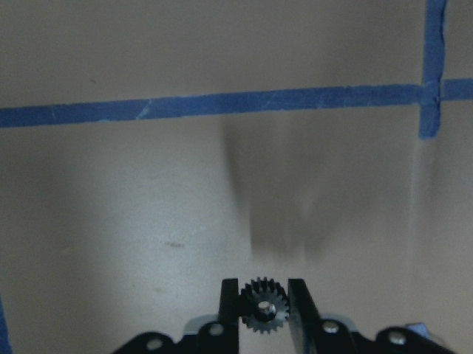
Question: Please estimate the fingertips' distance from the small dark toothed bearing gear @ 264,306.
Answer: 0.006 m

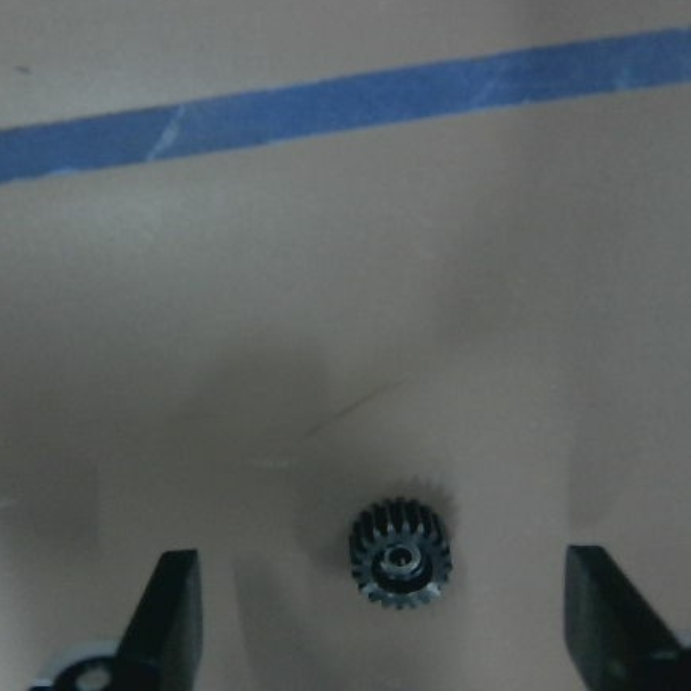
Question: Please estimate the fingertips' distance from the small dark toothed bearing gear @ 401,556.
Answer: 0.007 m

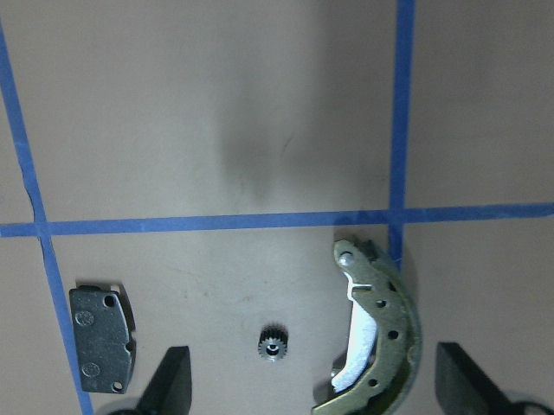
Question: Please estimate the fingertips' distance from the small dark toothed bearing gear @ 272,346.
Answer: 0.139 m

